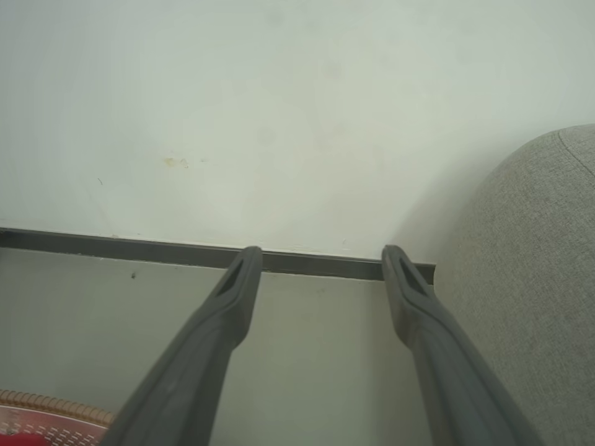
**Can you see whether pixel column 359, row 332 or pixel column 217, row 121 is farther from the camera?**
pixel column 359, row 332

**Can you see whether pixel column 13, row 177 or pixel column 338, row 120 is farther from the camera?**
pixel column 13, row 177

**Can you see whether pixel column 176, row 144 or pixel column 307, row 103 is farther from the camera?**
pixel column 176, row 144

